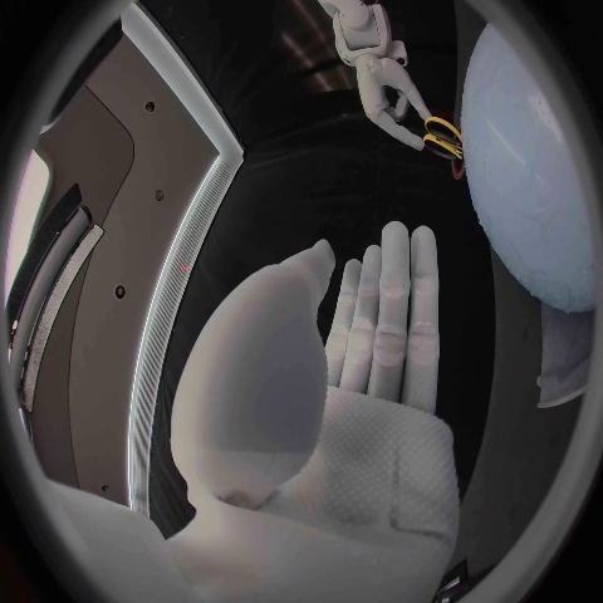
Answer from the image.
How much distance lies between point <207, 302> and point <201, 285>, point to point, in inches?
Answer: about 6.3 inches
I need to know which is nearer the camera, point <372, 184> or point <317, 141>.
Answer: point <372, 184>
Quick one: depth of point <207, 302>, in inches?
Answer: about 40.0 inches
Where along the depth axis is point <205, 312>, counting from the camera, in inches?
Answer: about 39.6 inches
